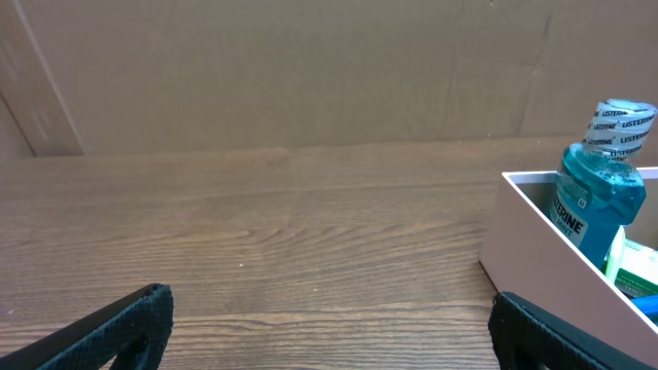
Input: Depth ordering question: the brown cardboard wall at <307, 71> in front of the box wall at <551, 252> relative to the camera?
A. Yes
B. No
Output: B. No
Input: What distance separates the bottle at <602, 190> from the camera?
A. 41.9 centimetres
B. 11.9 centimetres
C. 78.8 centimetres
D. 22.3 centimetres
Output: D. 22.3 centimetres
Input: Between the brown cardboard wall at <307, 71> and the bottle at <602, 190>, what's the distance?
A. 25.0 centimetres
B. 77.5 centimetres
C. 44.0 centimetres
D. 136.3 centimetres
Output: C. 44.0 centimetres
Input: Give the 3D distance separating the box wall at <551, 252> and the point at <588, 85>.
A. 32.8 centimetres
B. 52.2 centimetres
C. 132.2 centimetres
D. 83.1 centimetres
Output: B. 52.2 centimetres
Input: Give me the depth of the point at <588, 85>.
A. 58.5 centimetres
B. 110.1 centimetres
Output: A. 58.5 centimetres
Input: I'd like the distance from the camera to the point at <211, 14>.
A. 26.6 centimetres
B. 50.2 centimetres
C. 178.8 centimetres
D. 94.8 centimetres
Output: B. 50.2 centimetres
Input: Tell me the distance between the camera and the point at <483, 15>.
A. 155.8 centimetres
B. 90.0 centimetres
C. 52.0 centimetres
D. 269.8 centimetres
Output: C. 52.0 centimetres
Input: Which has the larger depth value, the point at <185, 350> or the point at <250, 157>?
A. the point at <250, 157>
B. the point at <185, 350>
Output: A. the point at <250, 157>
